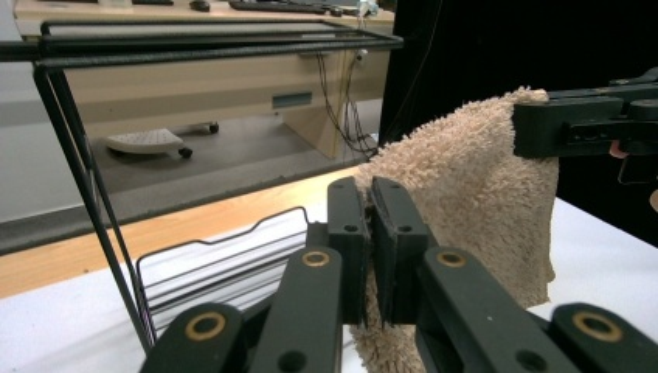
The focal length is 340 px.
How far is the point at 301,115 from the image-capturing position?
6.703ft

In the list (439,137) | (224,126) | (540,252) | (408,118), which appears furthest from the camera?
(224,126)

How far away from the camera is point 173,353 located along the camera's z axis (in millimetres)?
50

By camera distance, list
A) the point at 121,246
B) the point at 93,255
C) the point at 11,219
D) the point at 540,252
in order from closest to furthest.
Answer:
the point at 540,252 → the point at 121,246 → the point at 93,255 → the point at 11,219

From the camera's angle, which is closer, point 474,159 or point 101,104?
point 474,159

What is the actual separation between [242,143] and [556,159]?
6.323ft

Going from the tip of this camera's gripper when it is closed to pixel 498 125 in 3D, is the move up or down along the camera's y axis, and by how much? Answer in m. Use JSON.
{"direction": "up", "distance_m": 0.034}

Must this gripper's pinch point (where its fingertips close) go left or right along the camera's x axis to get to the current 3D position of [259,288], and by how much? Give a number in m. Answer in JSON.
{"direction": "left", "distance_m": 0.087}

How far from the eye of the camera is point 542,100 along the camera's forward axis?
5.71 inches

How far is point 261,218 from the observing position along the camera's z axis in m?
0.500

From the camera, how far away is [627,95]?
160 mm

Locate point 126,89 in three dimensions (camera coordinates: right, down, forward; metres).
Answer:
(-0.728, -0.349, 1.199)

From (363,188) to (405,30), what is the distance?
4.861ft

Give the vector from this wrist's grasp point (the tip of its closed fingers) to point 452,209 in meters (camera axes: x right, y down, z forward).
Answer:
(0.044, 0.002, 0.034)

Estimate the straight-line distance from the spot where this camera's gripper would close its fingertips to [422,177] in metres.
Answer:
0.029

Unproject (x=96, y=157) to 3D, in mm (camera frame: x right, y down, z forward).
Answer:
(-1171, -147, 1683)

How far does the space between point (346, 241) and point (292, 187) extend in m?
0.505

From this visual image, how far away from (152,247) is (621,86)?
47.7 cm

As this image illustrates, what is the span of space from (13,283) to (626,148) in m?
0.535

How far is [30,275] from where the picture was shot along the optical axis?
1.239 feet

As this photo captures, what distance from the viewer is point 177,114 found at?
4.405 feet

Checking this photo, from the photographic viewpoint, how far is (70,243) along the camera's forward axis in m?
0.424

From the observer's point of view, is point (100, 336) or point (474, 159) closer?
point (474, 159)

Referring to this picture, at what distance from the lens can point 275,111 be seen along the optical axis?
5.206ft

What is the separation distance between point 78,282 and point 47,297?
0.027 meters

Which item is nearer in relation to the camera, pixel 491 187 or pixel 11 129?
pixel 491 187

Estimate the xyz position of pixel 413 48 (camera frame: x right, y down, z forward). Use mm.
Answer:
(357, -585, 1426)
